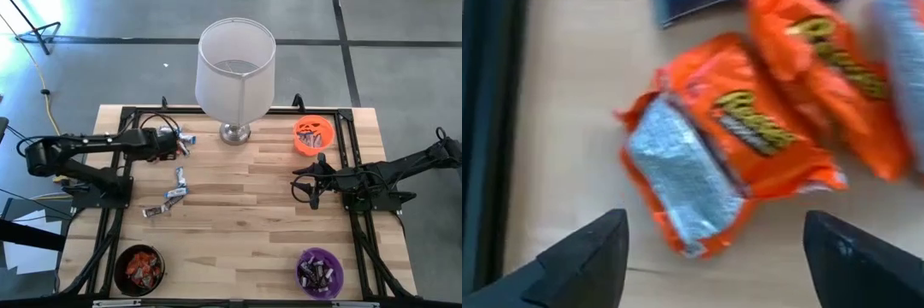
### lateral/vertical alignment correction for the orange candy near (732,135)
right 0.8 cm / up 1.3 cm

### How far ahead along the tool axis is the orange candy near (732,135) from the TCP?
5.0 cm

